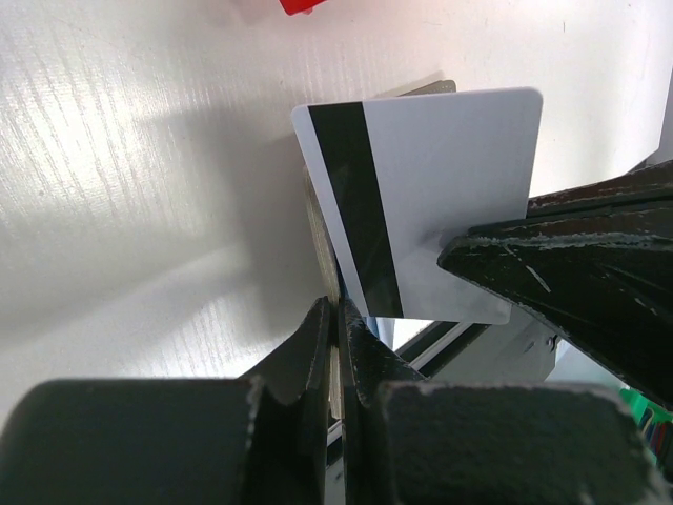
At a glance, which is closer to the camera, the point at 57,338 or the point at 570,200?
the point at 570,200

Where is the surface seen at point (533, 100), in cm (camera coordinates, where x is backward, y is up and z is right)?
(-9.2, 3.6, 4.3)

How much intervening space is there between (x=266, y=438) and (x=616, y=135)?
1.788 feet

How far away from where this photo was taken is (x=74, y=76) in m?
0.11

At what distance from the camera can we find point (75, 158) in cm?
11.6

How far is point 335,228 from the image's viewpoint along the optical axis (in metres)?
0.13

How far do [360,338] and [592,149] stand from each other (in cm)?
41.8

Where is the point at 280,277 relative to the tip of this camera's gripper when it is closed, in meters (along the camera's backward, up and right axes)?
(-0.028, 0.009, -0.024)

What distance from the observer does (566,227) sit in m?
0.10

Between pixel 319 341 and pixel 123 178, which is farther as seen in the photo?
pixel 123 178

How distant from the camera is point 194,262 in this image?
5.87 inches

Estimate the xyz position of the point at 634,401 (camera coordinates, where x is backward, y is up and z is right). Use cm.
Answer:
(-76.5, -26.7, 55.3)

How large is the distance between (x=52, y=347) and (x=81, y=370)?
0.01m

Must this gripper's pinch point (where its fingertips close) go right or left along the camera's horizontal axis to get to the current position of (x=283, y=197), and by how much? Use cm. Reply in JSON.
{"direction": "left", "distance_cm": 2.1}

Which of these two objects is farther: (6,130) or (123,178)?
(123,178)

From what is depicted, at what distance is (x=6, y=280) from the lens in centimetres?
11.2

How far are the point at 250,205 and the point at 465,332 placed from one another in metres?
0.21

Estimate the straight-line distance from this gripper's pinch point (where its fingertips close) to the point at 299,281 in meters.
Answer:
0.04

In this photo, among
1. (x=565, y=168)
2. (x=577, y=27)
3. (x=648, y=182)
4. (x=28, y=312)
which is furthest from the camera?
(x=565, y=168)

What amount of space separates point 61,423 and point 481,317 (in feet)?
0.44

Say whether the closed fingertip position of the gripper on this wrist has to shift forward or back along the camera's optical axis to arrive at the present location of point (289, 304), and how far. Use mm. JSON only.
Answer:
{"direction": "forward", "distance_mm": 36}

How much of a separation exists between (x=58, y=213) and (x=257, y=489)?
0.12 metres

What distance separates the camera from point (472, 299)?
13.9cm

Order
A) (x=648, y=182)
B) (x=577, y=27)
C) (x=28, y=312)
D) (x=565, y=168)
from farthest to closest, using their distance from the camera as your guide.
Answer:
(x=565, y=168) > (x=577, y=27) > (x=28, y=312) > (x=648, y=182)

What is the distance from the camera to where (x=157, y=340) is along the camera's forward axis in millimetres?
147

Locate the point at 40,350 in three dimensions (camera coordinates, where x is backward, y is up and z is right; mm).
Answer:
(-122, -27, -89)

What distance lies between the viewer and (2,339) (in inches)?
4.52
